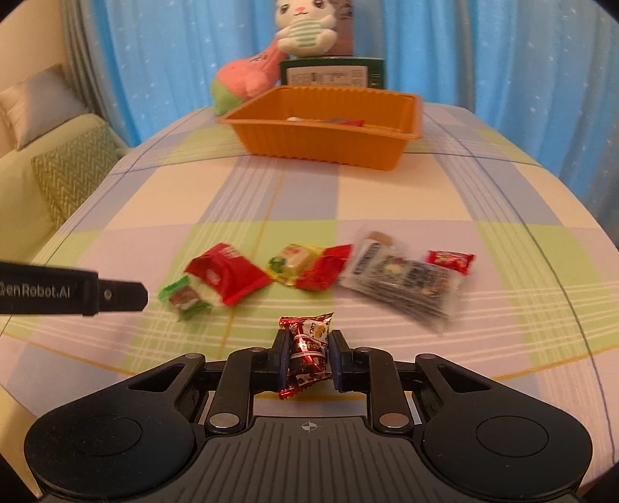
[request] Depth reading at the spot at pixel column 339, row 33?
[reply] By my estimate, the spot at pixel column 339, row 33 is 50 cm from the camera.
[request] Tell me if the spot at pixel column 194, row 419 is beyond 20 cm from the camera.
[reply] No
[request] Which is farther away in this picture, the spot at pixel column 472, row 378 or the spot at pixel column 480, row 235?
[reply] Comparing the spot at pixel column 480, row 235 and the spot at pixel column 472, row 378, the more distant object is the spot at pixel column 480, row 235.
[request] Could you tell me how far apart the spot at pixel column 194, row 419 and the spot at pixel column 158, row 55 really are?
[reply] The straight-line distance between the spot at pixel column 194, row 419 and the spot at pixel column 158, row 55 is 135 cm.
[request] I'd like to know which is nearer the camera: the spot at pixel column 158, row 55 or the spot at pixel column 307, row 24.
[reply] The nearer to the camera, of the spot at pixel column 158, row 55 and the spot at pixel column 307, row 24, is the spot at pixel column 307, row 24.
